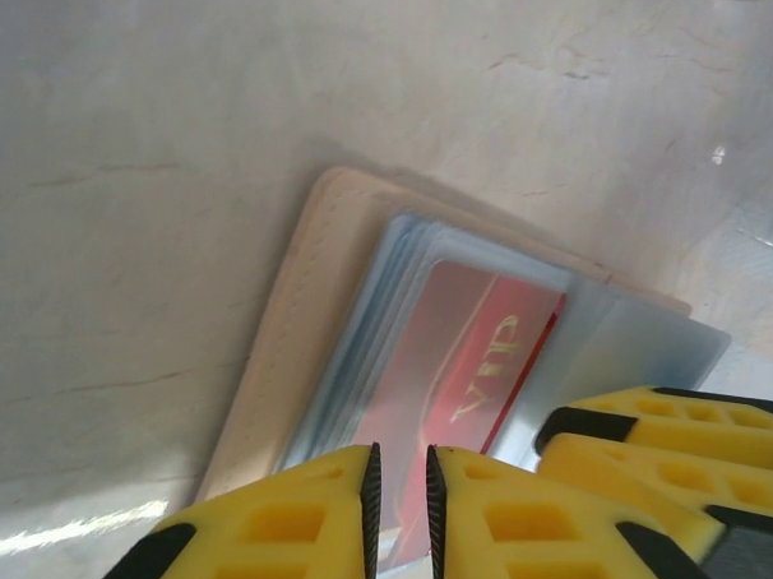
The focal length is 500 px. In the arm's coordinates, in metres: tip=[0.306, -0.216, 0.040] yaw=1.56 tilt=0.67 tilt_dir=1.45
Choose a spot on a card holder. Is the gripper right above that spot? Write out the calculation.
Card holder: pixel (296, 320)
Where the gripper would land: (358, 424)
Gap right in the picture ≈ -0.007 m
Gap up in the picture ≈ 0.025 m
Picture right, in the arm's axes = (cos(yaw), sin(yaw)) = (cos(1.56), sin(1.56)) = (0.011, 1.000)
Picture up, in the arm's axes = (-sin(yaw), cos(yaw)) = (-1.000, 0.011)
Move = gap right × picture right + gap up × picture up = -0.007 × (0.011, 1.000) + 0.025 × (-1.000, 0.011) = (-0.025, -0.007) m
Goal = tip + move = (0.306, -0.216) + (-0.025, -0.007) = (0.281, -0.223) m
Distance to move = √((-0.025)² + (-0.007)²) = 0.026 m
Lined up (within 0.02 m)? 0.026 ≥ 0.02, so no
